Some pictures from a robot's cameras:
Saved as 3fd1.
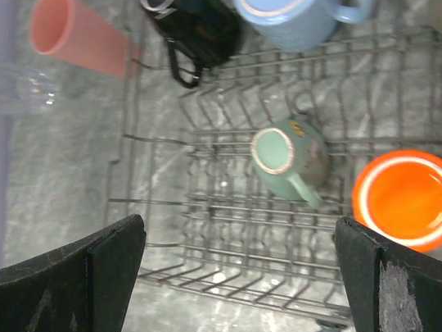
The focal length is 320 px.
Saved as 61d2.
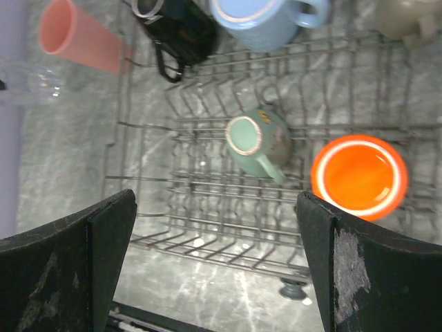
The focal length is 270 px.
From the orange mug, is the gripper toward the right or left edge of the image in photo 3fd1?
Left.
